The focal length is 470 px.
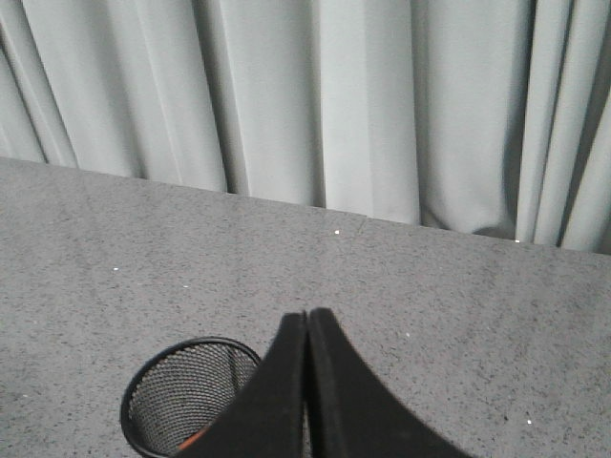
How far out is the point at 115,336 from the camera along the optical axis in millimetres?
459

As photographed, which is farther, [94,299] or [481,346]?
[94,299]

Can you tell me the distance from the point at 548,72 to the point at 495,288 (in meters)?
0.222

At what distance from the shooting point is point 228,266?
21.29 inches

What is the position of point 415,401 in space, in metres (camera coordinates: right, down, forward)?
(0.087, 0.149, 0.386)

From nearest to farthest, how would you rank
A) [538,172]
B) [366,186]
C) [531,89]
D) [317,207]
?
[531,89], [538,172], [366,186], [317,207]

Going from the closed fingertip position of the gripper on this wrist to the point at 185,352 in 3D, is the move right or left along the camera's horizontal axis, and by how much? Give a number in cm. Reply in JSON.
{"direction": "left", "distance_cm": 8.4}

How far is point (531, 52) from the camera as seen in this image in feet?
1.574

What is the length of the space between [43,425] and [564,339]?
1.495 ft

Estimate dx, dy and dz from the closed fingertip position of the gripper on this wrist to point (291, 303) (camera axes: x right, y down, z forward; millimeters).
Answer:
(-19, 56, 368)

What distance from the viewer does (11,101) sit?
0.743 meters

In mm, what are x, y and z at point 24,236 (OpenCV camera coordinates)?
(-369, 22, 611)

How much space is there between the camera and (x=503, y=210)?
0.583m

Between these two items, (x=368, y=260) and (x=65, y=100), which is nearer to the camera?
(x=368, y=260)

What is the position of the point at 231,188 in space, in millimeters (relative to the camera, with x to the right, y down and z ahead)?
(-119, -47, 717)

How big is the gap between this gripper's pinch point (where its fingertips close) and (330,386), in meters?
0.039

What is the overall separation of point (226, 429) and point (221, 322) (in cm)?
41.5

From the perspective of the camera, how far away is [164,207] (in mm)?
654

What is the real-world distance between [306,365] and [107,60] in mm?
687

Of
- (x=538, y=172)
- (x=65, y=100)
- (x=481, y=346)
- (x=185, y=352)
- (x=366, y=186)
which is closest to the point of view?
(x=185, y=352)

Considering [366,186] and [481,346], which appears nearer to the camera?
[481,346]

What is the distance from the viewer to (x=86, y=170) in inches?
29.97

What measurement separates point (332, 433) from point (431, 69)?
20.53 inches

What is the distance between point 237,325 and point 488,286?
0.865 feet

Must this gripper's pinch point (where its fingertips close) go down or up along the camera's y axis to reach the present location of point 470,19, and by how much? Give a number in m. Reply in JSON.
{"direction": "up", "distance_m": 0.236}

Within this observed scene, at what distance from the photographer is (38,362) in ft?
1.432

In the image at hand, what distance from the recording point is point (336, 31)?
1.671 feet
